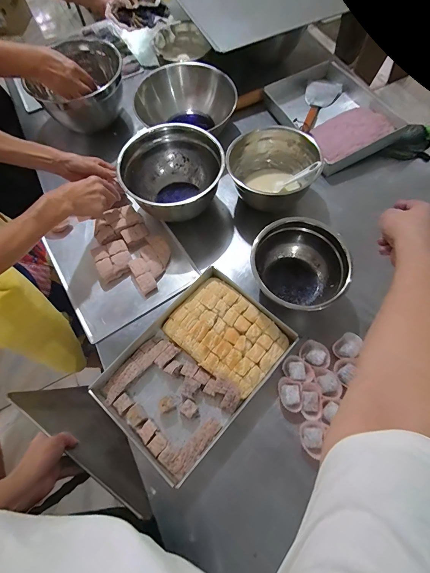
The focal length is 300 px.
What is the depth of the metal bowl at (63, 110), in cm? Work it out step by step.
Opposite edges: (21, 83), (122, 83)
Physical size: about 25.9 cm
Size in the image = 122 - 21 = 101 px
Depth = focal length * physical size / size in the image = 300 * 25.9 / 101 = 76.9 cm
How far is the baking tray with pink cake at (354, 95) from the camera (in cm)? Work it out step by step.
Opposite edges: (299, 71), (372, 155)
Physical size: about 28.5 cm
Size in the image = sqrt((372 - 299)^2 + (155 - 71)^2) = 111 px
Depth = focal length * physical size / size in the image = 300 * 28.5 / 111 = 77.0 cm
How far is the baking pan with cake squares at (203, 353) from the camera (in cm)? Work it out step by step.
Opposite edges: (250, 297), (131, 441)
Physical size: about 33.8 cm
Size in the image = sqrt((250 - 131)^2 + (441 - 297)^2) = 187 px
Depth = focal length * physical size / size in the image = 300 * 33.8 / 187 = 54.2 cm
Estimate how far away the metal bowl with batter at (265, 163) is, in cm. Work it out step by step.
Opposite edges: (225, 165), (323, 165)
Physical size: about 21.4 cm
Size in the image = 323 - 225 = 98 px
Depth = focal length * physical size / size in the image = 300 * 21.4 / 98 = 65.5 cm
